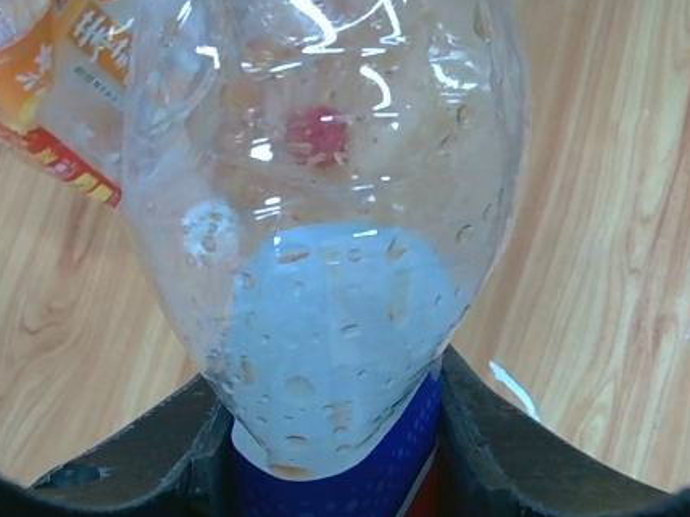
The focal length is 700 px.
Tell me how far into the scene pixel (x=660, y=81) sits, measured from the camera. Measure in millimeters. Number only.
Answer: 325
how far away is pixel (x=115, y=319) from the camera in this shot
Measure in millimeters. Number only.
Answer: 371
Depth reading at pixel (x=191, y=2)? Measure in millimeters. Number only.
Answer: 76
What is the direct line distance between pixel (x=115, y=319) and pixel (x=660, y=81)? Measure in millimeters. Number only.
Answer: 298
